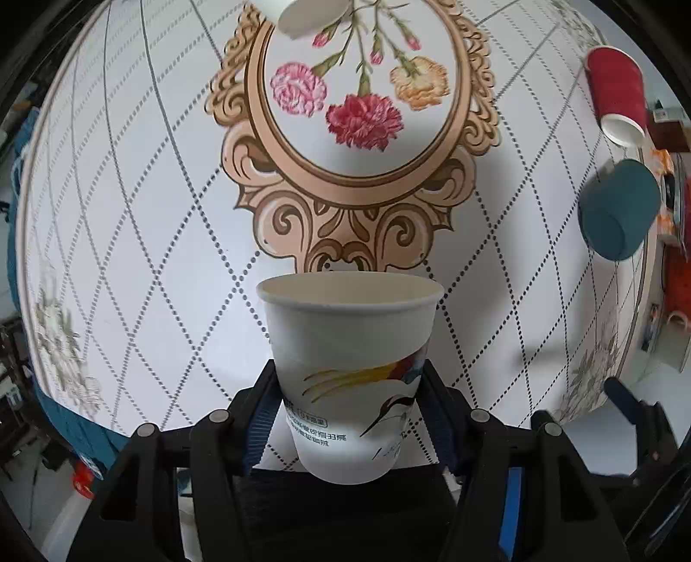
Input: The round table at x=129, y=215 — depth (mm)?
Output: Approx. 156mm.
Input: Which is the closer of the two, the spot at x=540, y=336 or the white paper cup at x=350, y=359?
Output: The white paper cup at x=350, y=359.
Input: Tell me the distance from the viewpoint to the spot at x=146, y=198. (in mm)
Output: Approx. 156mm.
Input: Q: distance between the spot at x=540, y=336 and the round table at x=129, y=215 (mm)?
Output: Approx. 387mm.
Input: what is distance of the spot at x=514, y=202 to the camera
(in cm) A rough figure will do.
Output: Approx. 18cm.
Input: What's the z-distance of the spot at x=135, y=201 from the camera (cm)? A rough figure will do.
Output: Approx. 15cm.
